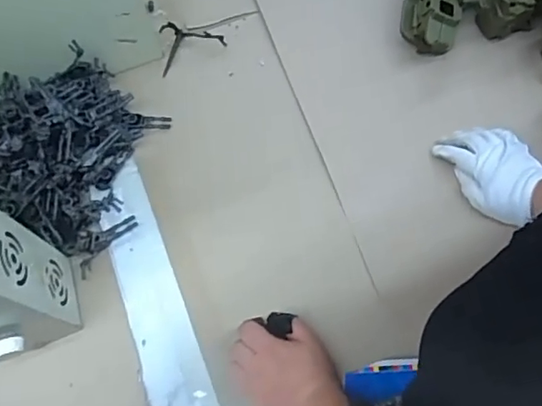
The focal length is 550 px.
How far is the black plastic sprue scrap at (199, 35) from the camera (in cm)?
77.4
